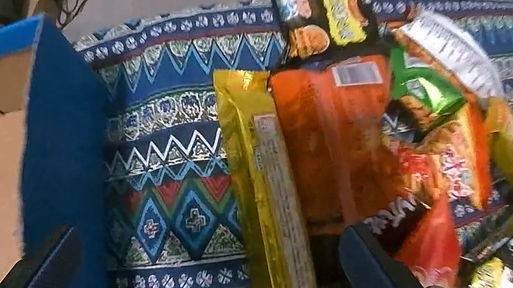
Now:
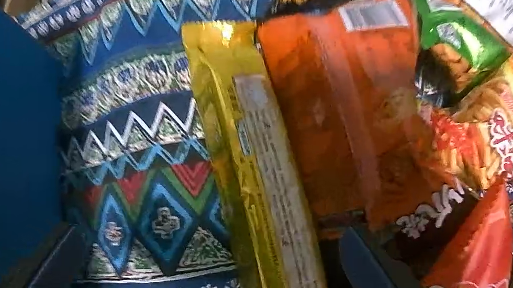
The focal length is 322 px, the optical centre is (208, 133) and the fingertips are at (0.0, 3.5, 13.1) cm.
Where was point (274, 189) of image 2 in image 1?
[278, 196]
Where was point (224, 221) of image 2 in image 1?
[238, 220]
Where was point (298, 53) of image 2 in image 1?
[300, 99]
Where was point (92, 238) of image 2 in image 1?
[131, 233]
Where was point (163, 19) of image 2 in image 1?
[196, 62]
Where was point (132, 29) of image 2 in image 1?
[171, 68]
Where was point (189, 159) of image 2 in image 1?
[214, 173]
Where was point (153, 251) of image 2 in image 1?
[184, 241]
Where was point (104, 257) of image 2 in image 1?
[141, 247]
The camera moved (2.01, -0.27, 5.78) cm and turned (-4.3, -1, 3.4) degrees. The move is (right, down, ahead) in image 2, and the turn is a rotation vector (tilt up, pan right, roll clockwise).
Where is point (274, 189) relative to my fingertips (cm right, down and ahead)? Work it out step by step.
Match in image 1: (278, 196)
Lens distortion: too large to triangulate
Depth by eye ≈ 14.1 cm
Right of the camera = (x - centre x) × depth / focal length = (274 - 208) × 14.1 / 322 = 2.9 cm
Down from the camera = (y - centre y) × depth / focal length = (189 - 133) × 14.1 / 322 = 2.5 cm
Offset = (right, down, depth) - fingertips = (2.9, 2.5, 14.1) - (0.0, 3.5, 13.1) = (2.9, -1.0, 1.0) cm
Between the fingers? maybe
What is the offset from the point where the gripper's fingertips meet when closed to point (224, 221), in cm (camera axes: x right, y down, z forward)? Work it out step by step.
Match in image 1: (238, 220)
Lens distortion: small
Without the rotation = (238, 220) rotated by (4.3, 1, -3.4) degrees = (247, 193)
Parallax in y = 193 - 221 = -28 px
Pixels from centre = 193 - 133 = 60 px
Depth = (focal length × move down - pixels from centre × move ahead) / parallax = (322 × (-0.27) - 60 × 5.78) / (-28) = (-86.94 - 346.8) / (-28) = -433.74 / (-28) = 15.5 cm
Right of the camera ≈ 0.8 cm
Down from the camera ≈ 4.4 cm
Offset = (right, down, depth) - fingertips = (0.8, 4.4, 15.5) - (0.0, 3.5, 13.1) = (0.8, 0.9, 2.4) cm
Between the fingers? no
